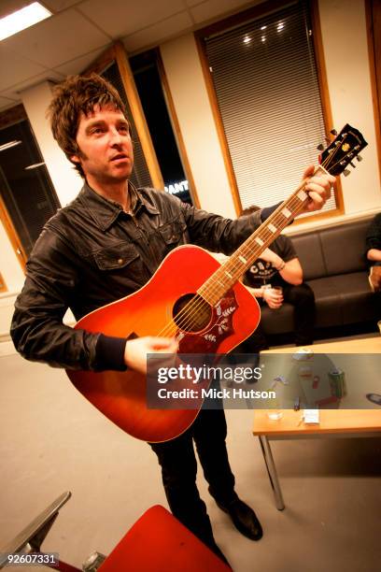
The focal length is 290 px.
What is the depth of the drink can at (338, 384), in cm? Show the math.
Edge pixels: (335, 369), (340, 399)
True size ≈ 16.1 cm
Size in pixels = √((340 - 335)² + (399 - 369)²) = 30 px
Distance from the camera = focal length × true size / size in pixels = 290 × 16.1 / 30 = 155.6 cm
